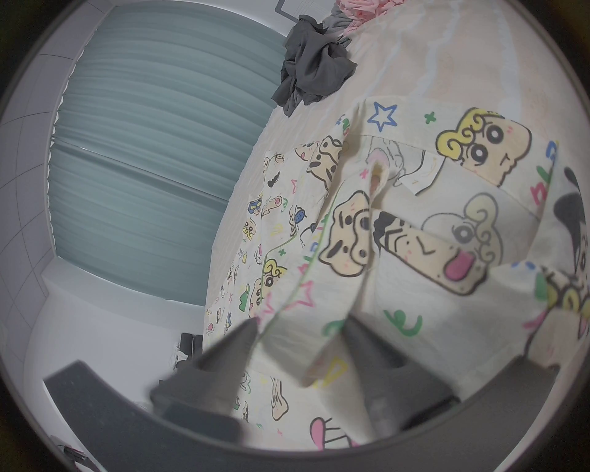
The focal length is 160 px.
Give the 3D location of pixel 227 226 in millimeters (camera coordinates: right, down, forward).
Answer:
(-327, -45, 743)

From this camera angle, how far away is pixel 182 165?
1159 mm

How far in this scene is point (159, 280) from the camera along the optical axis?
5.321 feet

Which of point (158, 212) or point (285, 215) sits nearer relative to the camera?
point (285, 215)

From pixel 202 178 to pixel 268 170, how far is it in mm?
1310

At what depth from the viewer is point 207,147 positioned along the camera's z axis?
1163mm

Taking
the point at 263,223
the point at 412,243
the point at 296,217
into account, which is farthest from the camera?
the point at 263,223

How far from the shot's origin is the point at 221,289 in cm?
40.9

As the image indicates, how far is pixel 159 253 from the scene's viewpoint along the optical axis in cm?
147.8

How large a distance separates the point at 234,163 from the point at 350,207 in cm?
149.6

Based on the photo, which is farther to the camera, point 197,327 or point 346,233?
point 197,327

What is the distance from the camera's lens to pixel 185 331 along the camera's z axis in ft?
5.32

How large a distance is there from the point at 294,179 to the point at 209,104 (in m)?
1.47

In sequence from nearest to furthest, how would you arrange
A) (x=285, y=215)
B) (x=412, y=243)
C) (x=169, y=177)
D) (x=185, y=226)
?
1. (x=412, y=243)
2. (x=285, y=215)
3. (x=169, y=177)
4. (x=185, y=226)

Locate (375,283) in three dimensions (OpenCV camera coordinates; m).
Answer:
(0.046, 0.027, 0.082)

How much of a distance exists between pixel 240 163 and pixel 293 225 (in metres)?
1.42

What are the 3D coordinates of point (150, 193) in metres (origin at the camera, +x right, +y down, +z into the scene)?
(-1.363, -0.404, 1.153)

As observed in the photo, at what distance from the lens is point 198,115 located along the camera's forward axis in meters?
1.00

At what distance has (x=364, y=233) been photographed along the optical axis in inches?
3.48

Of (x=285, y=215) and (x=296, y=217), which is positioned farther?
(x=285, y=215)

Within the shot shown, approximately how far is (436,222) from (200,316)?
2.60 metres

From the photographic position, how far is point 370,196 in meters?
0.09

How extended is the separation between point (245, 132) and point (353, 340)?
1.56 metres
